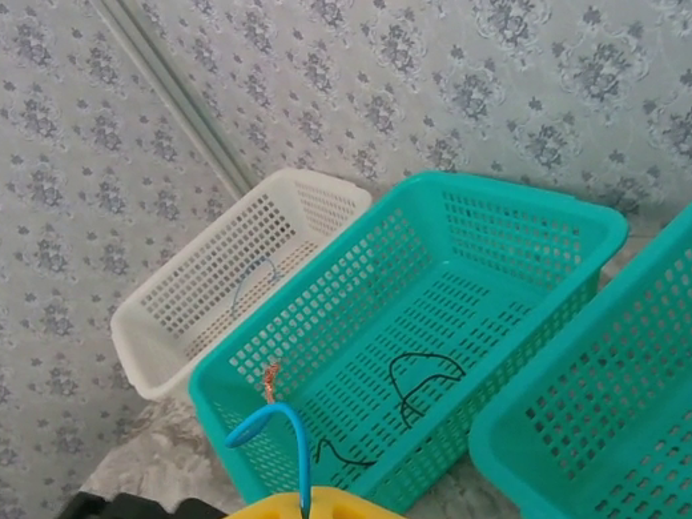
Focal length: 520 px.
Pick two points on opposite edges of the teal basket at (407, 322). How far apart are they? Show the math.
Actual size ≈ 35.5 cm
Edge pixels: (243, 496), (547, 192)
Size in pixels = √((547 - 243)² + (496 - 192)²) = 430 px
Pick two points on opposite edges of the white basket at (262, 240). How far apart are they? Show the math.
Actual size ≈ 35.9 cm
Edge pixels: (128, 374), (324, 174)
Size in pixels = √((324 - 128)² + (374 - 174)²) = 280 px
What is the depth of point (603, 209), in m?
0.394
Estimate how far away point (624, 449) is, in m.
0.368
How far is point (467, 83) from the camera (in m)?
0.494
